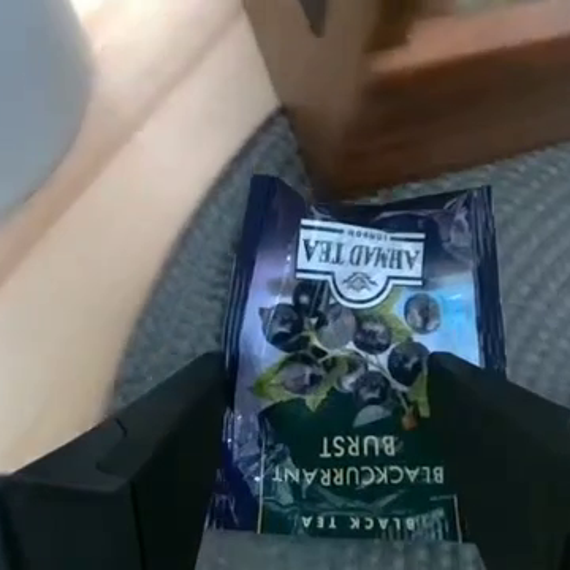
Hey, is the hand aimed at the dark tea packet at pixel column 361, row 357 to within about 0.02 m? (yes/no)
Yes
